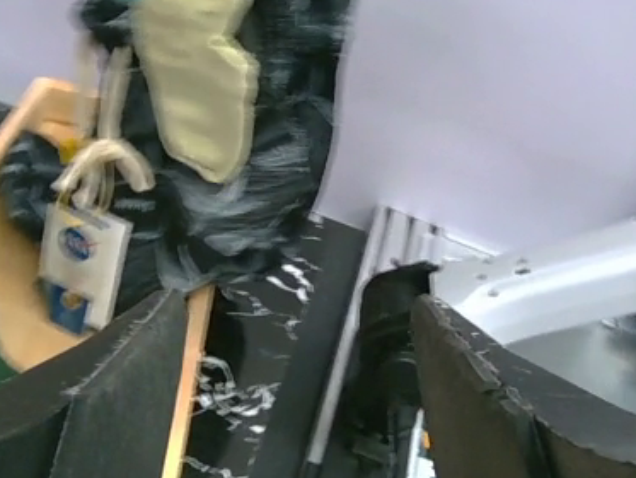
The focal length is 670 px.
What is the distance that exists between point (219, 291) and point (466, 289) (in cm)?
27.1

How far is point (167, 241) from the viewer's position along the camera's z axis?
1.664 feet

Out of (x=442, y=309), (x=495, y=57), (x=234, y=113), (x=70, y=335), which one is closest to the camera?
(x=442, y=309)

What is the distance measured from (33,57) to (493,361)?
841 mm

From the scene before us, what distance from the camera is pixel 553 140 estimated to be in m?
0.73

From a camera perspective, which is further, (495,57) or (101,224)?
(495,57)

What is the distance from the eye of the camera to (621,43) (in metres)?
0.65

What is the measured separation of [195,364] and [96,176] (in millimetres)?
162

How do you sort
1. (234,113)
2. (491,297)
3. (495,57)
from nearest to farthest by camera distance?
(234,113) < (491,297) < (495,57)

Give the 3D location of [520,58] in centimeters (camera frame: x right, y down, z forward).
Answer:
(20.8, -18.5, 68.2)

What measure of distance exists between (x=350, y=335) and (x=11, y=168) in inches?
14.14

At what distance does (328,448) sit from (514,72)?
1.387 ft

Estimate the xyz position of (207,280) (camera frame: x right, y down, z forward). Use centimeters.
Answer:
(-8.8, 3.3, 52.7)

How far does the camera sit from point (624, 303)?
1.479 ft

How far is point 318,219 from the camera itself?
0.79 metres

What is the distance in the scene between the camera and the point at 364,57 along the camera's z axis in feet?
2.36

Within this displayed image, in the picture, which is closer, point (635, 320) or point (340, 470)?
point (340, 470)

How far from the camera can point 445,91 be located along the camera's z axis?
72.2cm

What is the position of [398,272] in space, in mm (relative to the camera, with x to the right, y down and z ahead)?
(61, 25, 511)

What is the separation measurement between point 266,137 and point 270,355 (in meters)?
0.25

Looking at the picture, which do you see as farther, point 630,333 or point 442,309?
point 630,333

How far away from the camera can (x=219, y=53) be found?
34.8cm

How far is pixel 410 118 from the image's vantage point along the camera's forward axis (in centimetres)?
75.1
